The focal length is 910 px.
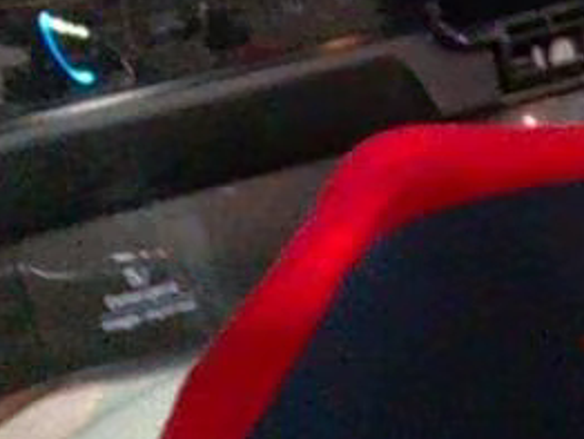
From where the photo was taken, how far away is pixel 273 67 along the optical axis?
41.0cm

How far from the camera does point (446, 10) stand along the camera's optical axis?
1.341 feet

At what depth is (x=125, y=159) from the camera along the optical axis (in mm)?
417

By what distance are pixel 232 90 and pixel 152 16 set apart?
48 mm

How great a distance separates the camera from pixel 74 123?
41.1 cm

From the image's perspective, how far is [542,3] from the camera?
1.333ft

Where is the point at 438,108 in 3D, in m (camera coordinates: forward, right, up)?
(0.419, 0.069, 0.052)

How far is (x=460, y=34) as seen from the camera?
410 millimetres

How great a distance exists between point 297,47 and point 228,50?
1.22 inches

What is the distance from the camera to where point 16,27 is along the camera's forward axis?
1.323 feet

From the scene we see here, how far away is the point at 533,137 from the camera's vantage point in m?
0.090

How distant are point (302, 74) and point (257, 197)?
63mm

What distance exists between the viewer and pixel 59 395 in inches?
17.71

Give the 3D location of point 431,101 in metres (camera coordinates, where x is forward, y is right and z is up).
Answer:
(0.418, 0.066, 0.055)

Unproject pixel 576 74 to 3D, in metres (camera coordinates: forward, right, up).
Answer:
(0.419, 0.138, 0.069)
